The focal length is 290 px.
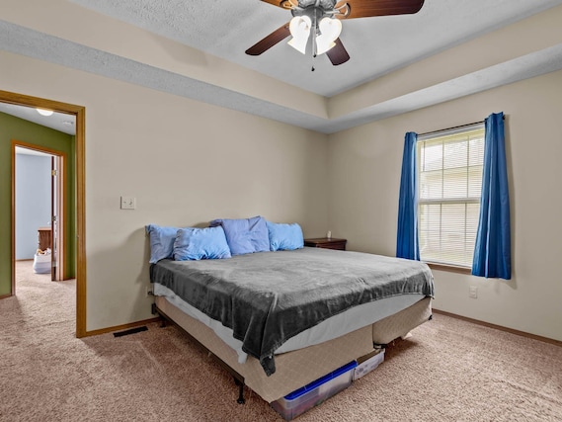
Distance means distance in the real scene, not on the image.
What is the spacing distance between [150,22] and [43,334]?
2.87 meters

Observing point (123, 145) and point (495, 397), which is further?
point (123, 145)

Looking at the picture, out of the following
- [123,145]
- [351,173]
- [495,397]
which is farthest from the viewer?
[351,173]

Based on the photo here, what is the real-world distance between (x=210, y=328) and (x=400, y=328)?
149 centimetres

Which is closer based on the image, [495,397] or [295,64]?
[495,397]

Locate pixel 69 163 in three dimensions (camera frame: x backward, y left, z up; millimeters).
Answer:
(-4751, 3380, 760)

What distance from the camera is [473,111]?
3.09m

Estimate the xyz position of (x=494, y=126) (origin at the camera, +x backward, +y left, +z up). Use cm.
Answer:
(-287, -210, 83)

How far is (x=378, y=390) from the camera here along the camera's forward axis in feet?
6.15

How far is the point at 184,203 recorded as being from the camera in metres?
3.28

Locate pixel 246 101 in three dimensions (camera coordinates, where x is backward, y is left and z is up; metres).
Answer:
(-3.38, 0.40, 1.26)

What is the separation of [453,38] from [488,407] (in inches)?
112

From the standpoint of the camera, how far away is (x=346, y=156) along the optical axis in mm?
4426

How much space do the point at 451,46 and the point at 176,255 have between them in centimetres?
322

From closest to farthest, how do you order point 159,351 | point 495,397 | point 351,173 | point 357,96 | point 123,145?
point 495,397 < point 159,351 < point 123,145 < point 357,96 < point 351,173

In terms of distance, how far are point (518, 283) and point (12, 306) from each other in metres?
5.40

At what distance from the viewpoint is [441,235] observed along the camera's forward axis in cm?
342

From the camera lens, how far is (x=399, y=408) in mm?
1708

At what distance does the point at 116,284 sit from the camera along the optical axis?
285cm

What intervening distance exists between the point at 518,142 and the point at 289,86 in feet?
8.04

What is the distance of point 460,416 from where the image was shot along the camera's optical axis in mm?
1644

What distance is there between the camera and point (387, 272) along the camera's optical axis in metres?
2.30

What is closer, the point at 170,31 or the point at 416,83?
the point at 170,31
